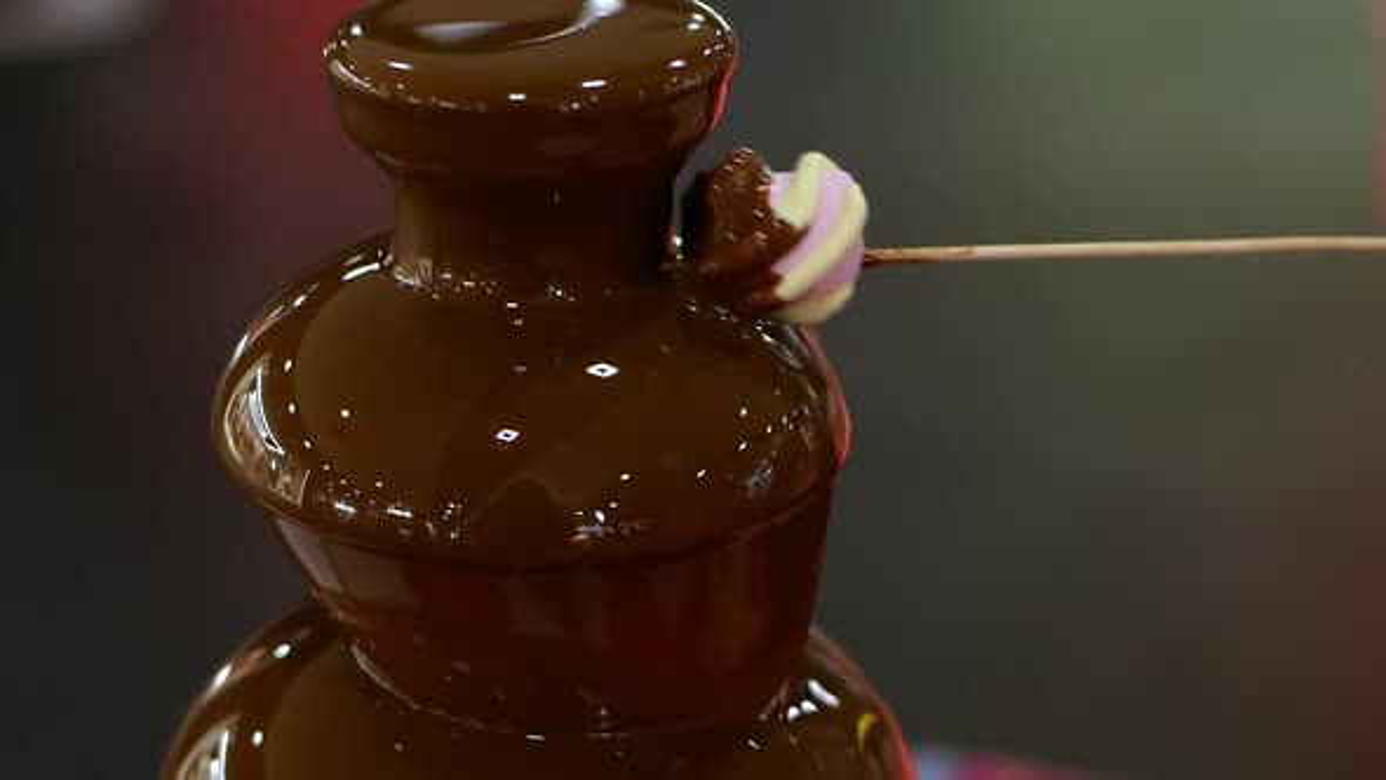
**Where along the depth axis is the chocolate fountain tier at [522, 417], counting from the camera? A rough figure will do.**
51 cm

